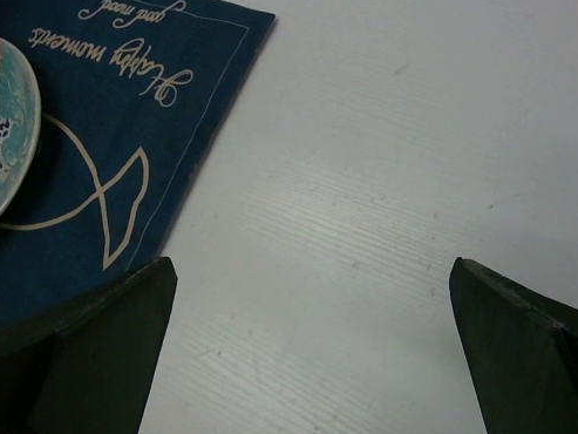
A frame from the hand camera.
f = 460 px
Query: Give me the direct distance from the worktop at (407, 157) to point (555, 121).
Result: Best guess: 9.8 cm.
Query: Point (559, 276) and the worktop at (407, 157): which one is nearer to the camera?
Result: The nearer one is point (559, 276).
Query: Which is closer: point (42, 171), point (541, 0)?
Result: The closer one is point (541, 0).
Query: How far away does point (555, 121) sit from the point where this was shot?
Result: It's roughly 29.2 cm from the lens.
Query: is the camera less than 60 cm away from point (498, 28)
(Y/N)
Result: Y.
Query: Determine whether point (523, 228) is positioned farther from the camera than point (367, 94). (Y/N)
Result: N.
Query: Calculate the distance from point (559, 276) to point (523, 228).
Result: approx 3.5 cm
